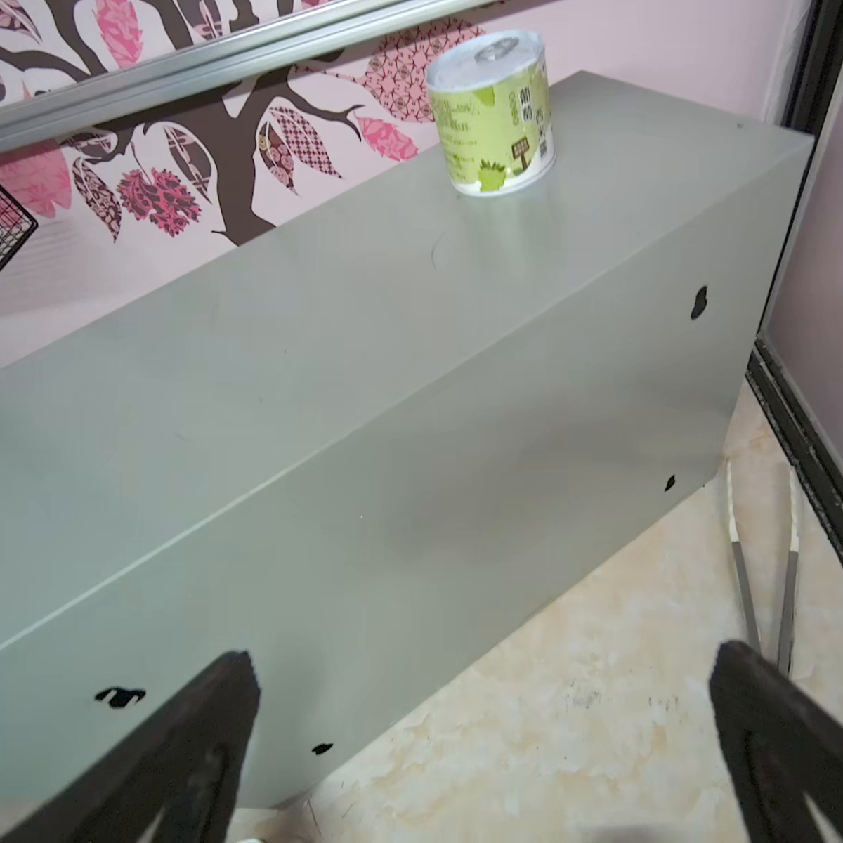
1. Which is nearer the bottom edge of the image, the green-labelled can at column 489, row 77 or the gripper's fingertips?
The gripper's fingertips
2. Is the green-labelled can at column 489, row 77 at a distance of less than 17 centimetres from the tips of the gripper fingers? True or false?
False
